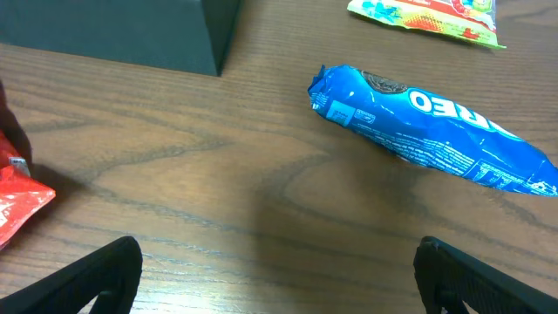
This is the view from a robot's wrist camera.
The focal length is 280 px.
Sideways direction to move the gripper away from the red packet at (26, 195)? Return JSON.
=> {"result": "right"}
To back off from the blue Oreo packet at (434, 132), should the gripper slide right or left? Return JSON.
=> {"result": "left"}
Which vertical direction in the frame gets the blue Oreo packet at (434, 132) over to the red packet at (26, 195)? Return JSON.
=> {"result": "down"}
